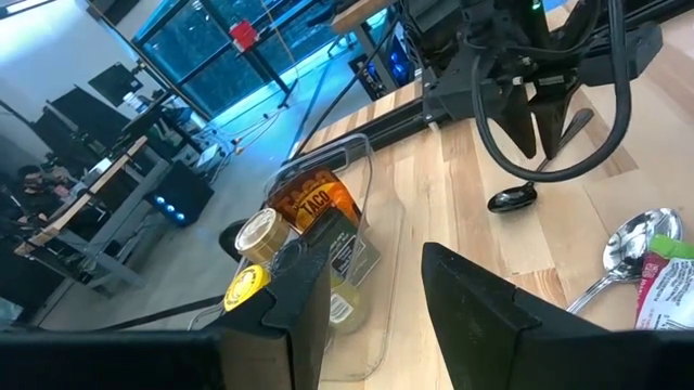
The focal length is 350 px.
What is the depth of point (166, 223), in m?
3.816
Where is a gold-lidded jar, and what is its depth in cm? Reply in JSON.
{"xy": [266, 233], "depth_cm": 36.7}
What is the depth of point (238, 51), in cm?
457.6
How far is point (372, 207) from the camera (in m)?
0.489
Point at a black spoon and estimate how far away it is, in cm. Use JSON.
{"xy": [514, 198], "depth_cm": 33.7}
